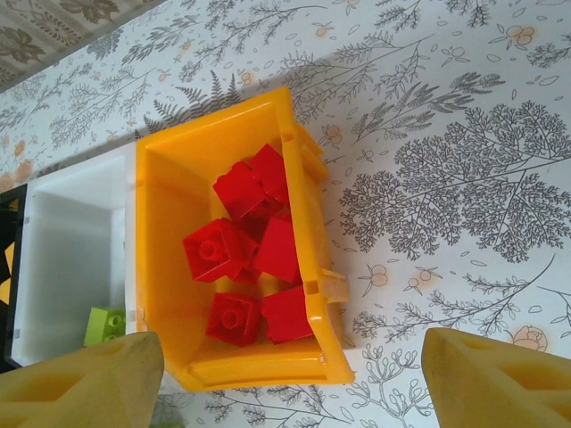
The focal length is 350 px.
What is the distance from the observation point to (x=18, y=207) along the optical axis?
292 mm

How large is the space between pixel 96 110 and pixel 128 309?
0.285 meters

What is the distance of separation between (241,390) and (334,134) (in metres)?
0.213

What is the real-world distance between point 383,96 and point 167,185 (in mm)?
178

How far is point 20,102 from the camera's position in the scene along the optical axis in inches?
18.57

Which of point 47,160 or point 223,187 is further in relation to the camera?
point 47,160

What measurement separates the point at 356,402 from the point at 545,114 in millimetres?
227

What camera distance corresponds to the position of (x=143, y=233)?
23.0cm

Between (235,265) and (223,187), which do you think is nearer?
(235,265)

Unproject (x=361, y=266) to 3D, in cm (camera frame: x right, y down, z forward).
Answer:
(5.3, 3.8, 24.9)

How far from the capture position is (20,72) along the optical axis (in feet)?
1.702

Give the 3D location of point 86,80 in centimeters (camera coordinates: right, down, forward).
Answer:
(-24.9, -16.4, 42.5)

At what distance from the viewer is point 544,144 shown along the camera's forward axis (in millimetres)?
221

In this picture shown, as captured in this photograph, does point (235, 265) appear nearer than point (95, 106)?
Yes

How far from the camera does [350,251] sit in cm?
25.5

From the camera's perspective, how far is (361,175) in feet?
0.865

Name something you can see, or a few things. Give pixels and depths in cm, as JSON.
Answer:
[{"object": "orange bin", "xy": [161, 267], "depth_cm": 23.4}, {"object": "white bin", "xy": [71, 250], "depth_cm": 30.6}, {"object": "green lego", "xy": [105, 323], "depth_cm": 28.6}]

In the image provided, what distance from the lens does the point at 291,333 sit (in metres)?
0.223
